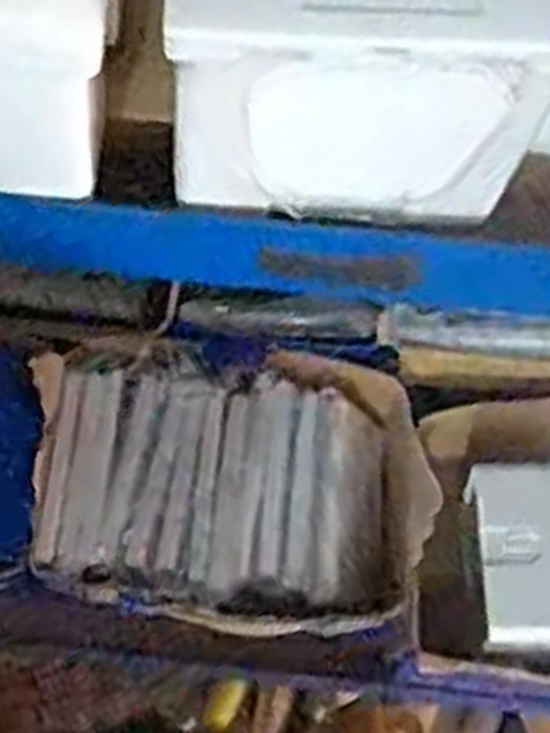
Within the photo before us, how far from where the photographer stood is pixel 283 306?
75.3 cm

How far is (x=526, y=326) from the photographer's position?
0.754 metres

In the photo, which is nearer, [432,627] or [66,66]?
[66,66]

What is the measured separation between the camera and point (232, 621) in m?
0.660

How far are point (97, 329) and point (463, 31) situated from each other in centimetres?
58.3

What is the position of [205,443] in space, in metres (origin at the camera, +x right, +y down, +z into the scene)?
(-0.043, 0.046, 0.710)

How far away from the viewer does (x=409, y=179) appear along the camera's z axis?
22.5cm

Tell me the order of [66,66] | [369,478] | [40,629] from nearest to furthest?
[66,66] < [40,629] < [369,478]

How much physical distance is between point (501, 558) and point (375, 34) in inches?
20.62

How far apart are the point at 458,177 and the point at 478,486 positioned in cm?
48.9

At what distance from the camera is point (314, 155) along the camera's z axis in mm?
217

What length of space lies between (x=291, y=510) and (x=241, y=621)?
0.075m

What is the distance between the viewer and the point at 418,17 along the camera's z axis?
0.183m

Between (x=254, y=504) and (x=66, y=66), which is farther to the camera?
(x=254, y=504)

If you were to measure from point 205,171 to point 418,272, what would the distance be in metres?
0.052

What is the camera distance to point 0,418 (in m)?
0.685

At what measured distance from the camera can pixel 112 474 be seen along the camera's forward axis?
0.691 meters

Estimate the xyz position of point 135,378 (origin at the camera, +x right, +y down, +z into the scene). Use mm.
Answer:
(-85, 7, 709)

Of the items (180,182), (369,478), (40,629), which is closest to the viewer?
(180,182)

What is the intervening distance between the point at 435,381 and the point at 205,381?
0.153m

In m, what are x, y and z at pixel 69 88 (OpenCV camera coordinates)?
(-0.034, -0.046, 0.187)

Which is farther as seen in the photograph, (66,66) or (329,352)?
(329,352)

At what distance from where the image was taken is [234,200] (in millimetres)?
227
